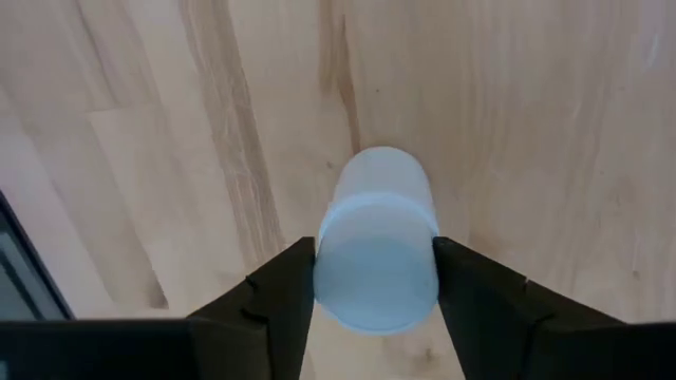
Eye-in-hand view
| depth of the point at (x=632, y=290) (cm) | 14.9 |
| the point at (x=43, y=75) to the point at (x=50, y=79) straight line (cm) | 0.3 |
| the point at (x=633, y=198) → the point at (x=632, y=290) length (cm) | 4.6 |
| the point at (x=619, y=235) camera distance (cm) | 14.0 |
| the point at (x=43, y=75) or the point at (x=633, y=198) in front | point at (x=633, y=198) |
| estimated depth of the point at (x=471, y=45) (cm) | 12.2 |
